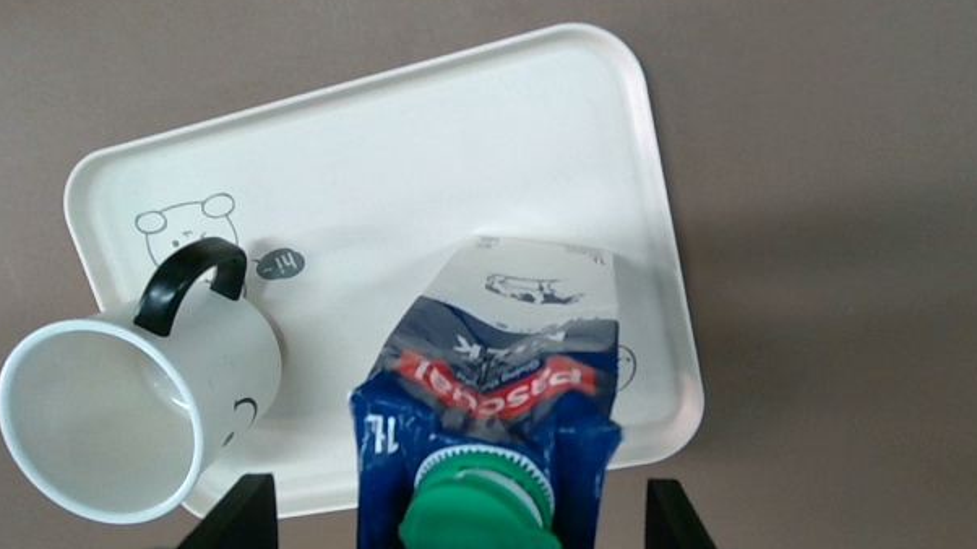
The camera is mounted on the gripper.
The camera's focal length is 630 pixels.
Prompt: For alignment with the green cap at <481, 531>, what lateral step should the arm take in centimetres?
Response: Just about 0.5 centimetres right.

Prompt: Guess how far the green cap at <481, 531> is from the lens. Use centimetres.
Response: The camera is 12.6 centimetres from the green cap at <481, 531>.

